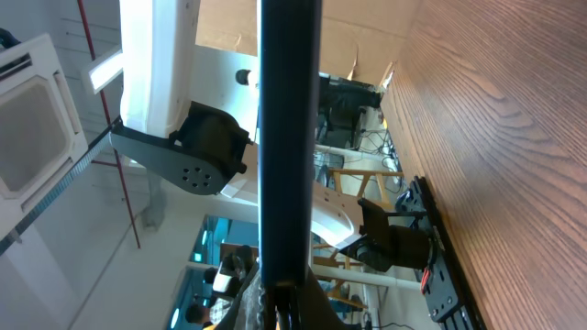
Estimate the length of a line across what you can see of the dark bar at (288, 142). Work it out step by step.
Physical span: about 1.1 cm
Edge pixels: (261, 142), (314, 143)
Span in pixels = sqrt((314 - 261)^2 + (143 - 142)^2) = 53 px
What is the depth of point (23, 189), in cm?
221.0
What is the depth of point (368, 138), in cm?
345.2
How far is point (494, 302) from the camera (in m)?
0.342
